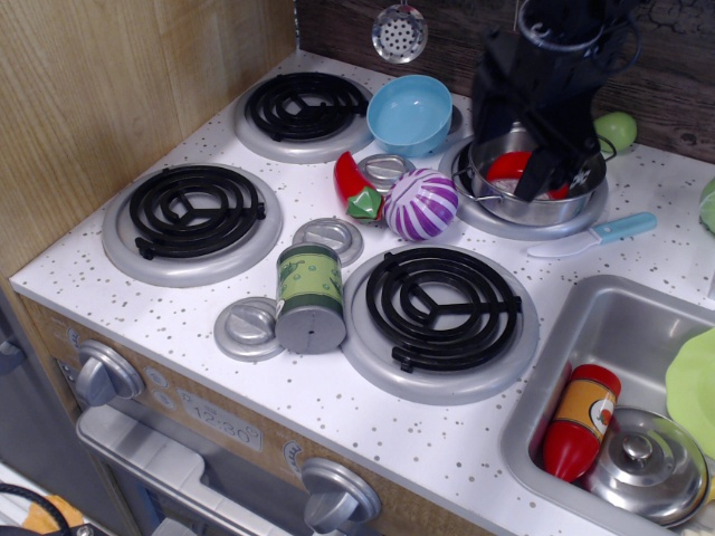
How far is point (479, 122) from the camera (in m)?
0.42
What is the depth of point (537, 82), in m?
0.35
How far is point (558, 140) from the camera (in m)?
0.36
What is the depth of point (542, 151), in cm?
36.7
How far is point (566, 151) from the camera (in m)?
0.36
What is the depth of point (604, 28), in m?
0.33
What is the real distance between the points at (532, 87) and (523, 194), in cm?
7.1
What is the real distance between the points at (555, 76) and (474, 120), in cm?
8.5
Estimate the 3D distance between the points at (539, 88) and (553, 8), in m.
0.04
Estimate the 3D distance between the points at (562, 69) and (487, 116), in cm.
8.0
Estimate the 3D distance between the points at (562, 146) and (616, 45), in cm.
5.6
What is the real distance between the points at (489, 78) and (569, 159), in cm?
6.8
